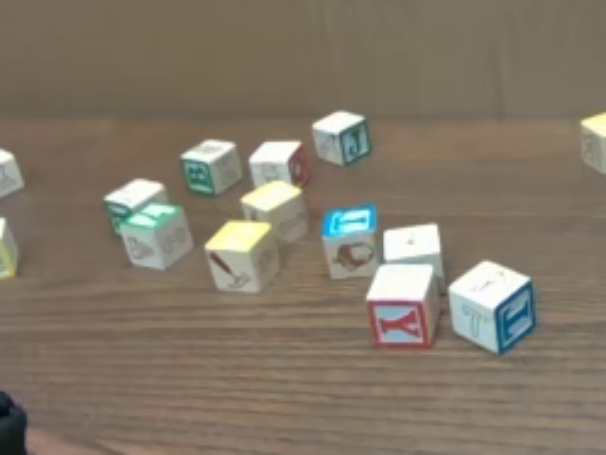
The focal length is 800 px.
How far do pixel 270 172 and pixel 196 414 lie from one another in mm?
213

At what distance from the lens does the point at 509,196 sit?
0.52 metres

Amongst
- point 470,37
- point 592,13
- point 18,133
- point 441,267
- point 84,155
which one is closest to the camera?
point 441,267

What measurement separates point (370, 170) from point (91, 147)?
0.940ft

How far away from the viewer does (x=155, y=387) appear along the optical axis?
1.403 feet

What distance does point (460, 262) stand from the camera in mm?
461

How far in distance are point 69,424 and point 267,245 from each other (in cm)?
13.9

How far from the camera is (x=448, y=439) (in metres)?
0.35

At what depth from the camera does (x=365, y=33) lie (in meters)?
0.65

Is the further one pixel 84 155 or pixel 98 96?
pixel 98 96

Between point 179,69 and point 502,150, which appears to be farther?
point 179,69

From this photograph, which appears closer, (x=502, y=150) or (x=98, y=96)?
(x=502, y=150)

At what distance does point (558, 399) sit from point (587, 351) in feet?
0.12

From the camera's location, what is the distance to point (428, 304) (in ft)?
1.30

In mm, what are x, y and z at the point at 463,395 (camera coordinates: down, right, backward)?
(77, 75, -369)

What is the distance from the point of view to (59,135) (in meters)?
0.80

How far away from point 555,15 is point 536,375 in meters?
0.32

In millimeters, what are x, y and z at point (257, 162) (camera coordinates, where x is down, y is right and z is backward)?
(-47, -29, -574)

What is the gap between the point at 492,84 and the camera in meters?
0.62

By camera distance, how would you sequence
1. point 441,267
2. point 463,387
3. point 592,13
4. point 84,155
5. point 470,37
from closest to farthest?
point 463,387
point 441,267
point 592,13
point 470,37
point 84,155

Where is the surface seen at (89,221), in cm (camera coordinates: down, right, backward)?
(-0.6, -15.2, -61.6)

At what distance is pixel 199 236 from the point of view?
56.1 centimetres

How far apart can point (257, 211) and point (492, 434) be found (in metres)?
0.22
